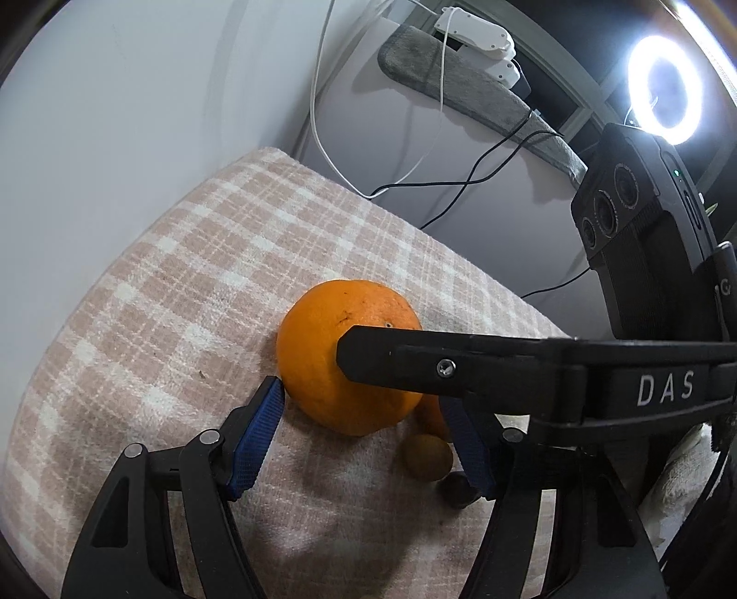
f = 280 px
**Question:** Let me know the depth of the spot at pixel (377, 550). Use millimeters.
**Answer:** 97 millimeters

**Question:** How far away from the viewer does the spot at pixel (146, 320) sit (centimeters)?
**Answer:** 11 centimeters

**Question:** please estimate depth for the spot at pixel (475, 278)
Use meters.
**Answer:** 0.28 meters

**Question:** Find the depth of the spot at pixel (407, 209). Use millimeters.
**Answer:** 431 millimeters

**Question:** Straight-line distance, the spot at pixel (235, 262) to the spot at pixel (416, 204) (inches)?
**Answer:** 13 inches

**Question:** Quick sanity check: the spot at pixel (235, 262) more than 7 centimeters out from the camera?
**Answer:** yep

